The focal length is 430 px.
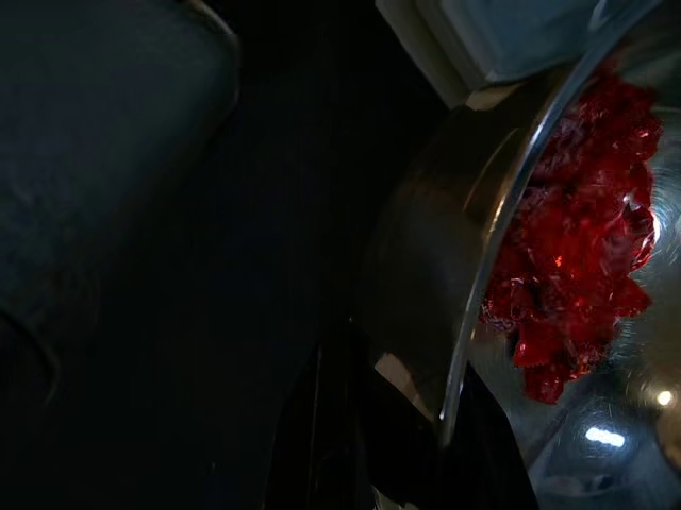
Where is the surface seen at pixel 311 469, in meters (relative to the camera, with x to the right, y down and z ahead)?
(-0.004, 0.032, 0.063)

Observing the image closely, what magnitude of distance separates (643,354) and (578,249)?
0.080m

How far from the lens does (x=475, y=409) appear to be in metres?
0.068

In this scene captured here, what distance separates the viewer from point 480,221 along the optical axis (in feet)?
0.210

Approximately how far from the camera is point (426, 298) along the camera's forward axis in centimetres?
6.9

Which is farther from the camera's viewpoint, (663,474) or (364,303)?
(663,474)

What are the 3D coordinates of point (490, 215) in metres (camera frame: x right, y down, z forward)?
(0.022, -0.005, 0.063)

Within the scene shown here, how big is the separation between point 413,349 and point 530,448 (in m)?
0.120

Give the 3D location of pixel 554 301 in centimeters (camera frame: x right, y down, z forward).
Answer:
(6.5, 1.6, 13.1)

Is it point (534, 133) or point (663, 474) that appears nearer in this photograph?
point (534, 133)

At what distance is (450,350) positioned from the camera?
0.065 metres

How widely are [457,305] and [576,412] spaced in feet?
0.452

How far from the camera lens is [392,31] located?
33.0 cm

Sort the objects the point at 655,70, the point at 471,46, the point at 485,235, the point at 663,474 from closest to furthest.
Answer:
the point at 485,235 < the point at 655,70 < the point at 663,474 < the point at 471,46

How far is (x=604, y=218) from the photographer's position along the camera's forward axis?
12.6 cm

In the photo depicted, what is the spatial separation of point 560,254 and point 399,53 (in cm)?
26.6

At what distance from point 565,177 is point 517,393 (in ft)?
0.248

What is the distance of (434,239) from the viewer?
7.0 centimetres

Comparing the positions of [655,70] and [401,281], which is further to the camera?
[655,70]

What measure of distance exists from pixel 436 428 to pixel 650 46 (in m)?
0.103

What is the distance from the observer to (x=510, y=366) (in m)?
0.145

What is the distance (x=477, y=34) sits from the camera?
0.928ft

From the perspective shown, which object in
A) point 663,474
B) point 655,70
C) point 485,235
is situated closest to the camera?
point 485,235
